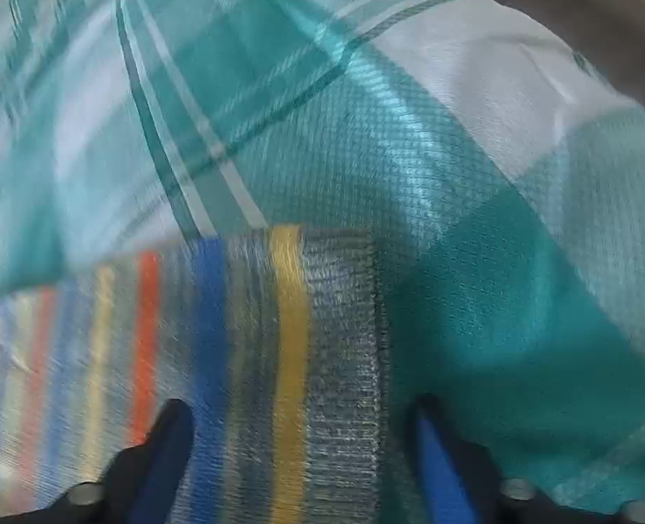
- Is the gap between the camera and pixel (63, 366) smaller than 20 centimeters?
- Yes.
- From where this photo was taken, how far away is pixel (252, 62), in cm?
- About 16.8 centimeters.
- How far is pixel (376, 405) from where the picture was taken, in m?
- About 0.100 meters.
